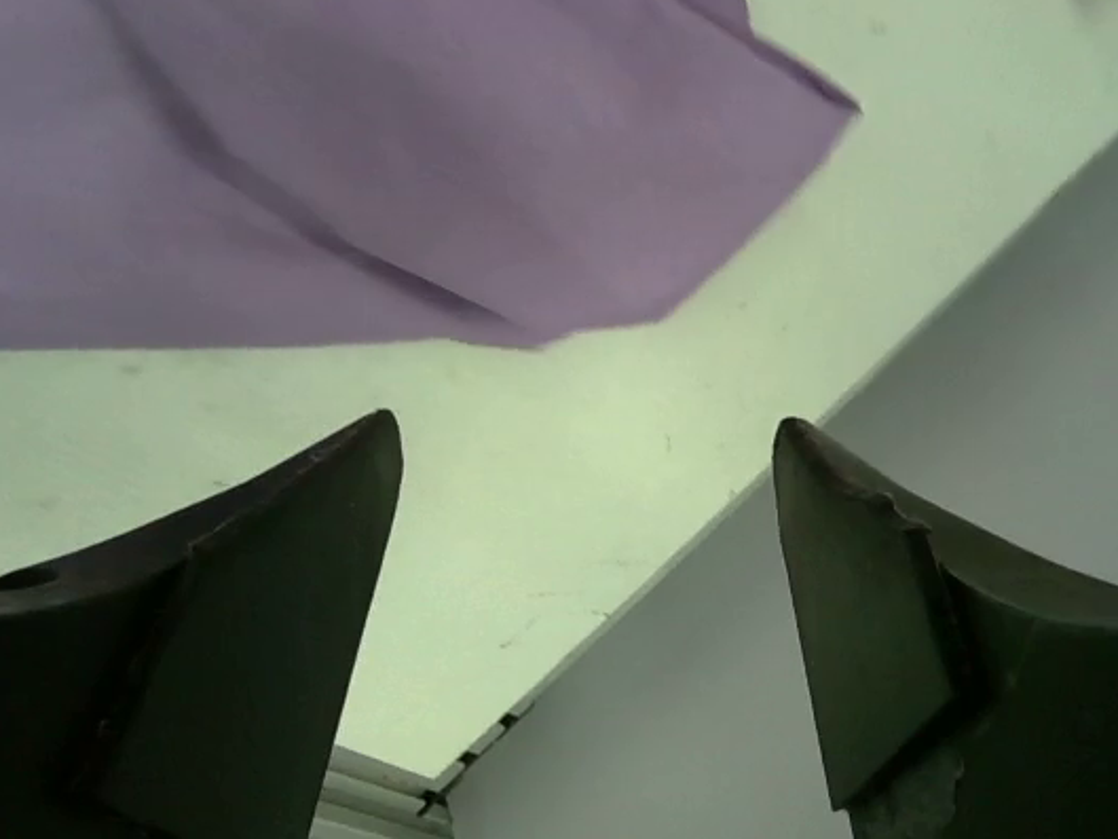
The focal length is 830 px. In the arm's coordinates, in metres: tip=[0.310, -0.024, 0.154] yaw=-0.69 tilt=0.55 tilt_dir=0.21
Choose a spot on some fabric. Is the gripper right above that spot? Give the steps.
Fabric: pixel (307, 94)
Where the gripper would land: (444, 206)
Offset right in the picture ≈ -0.037 m
Offset up in the picture ≈ 0.037 m
Picture right, in the arm's axes = (cos(yaw), sin(yaw)) = (cos(-0.69), sin(-0.69)) = (0.771, -0.637)
Picture up, in the arm's axes = (-sin(yaw), cos(yaw)) = (0.637, 0.771)
Move = offset right × picture right + offset up × picture up = -0.037 × (0.771, -0.637) + 0.037 × (0.637, 0.771) = (-0.005, 0.052) m
New position = tip + move = (0.310, -0.024) + (-0.005, 0.052) = (0.305, 0.028) m
Length of the move = √((-0.005)² + 0.052²) = 0.052 m
Lined up (within 0.02 m)? 0.052 ≥ 0.02, so no
